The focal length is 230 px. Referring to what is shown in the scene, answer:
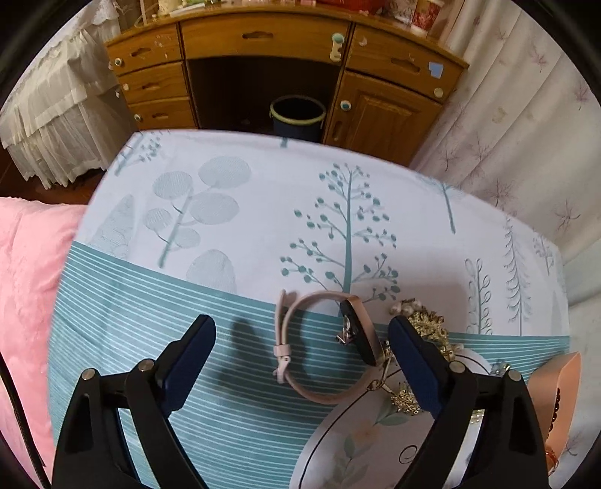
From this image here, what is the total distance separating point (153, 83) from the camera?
1.748 ft

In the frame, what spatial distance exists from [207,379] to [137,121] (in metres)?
1.083

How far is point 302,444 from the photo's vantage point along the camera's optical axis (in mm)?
110

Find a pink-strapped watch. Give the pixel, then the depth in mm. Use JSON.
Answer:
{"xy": [323, 349], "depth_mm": 135}

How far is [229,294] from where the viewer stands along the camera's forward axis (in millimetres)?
142

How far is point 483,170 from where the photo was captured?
38.3 centimetres

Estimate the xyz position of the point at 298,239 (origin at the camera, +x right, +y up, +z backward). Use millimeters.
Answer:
(0, 11, -160)

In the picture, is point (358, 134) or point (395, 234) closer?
point (395, 234)

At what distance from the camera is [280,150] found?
7.45 inches

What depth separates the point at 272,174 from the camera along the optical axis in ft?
0.586

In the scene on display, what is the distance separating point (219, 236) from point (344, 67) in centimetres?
64.8

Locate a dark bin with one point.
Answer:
[299, 116]

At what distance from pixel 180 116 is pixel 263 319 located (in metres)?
0.918

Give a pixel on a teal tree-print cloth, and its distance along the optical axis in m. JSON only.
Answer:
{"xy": [233, 210], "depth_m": 0.164}

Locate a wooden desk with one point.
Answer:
(285, 38)

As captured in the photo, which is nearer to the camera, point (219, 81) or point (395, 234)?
point (395, 234)

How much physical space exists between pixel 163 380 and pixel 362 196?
0.586 feet

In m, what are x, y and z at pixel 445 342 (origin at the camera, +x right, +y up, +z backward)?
(0.107, -0.064, -0.137)

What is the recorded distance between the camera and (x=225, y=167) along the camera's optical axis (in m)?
0.178

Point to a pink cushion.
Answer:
[26, 285]

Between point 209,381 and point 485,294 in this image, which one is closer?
point 209,381

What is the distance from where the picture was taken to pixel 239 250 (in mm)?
153
